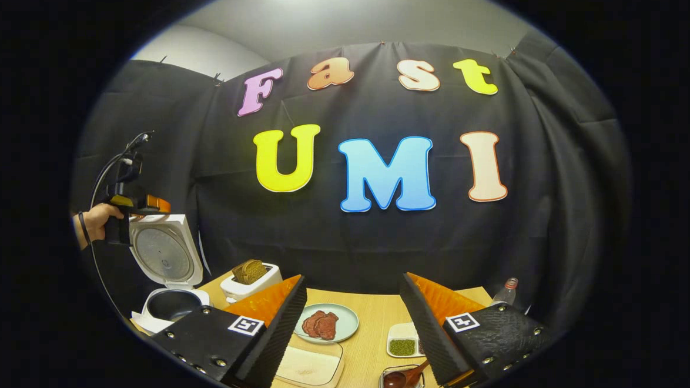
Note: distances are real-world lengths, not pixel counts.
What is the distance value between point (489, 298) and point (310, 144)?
0.968m

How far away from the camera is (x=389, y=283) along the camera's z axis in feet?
2.087

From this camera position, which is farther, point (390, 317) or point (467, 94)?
point (467, 94)

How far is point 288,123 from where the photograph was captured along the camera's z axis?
758 mm

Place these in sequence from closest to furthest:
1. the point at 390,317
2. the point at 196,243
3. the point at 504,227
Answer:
the point at 390,317, the point at 504,227, the point at 196,243

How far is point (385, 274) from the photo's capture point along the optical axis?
641 millimetres

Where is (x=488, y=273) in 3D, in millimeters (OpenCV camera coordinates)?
(585, 368, 536)

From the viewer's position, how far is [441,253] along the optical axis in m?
0.594

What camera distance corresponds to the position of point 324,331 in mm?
389

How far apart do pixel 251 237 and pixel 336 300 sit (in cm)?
48.9

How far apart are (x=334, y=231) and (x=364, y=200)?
175 mm

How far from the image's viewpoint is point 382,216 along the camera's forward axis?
0.654 metres

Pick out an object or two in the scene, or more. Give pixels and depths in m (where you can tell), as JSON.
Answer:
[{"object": "white rice cooker", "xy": [167, 288]}, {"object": "white toaster", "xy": [244, 290], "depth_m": 0.392}, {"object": "bottle", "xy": [505, 291]}, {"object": "wooden table", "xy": [373, 335], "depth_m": 0.379}]

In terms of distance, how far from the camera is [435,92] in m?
0.622

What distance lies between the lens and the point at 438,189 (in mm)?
609

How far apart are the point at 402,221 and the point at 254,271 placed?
1.737ft

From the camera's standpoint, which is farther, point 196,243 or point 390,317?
point 196,243

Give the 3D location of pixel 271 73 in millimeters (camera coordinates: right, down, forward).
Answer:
(-422, -778, 800)
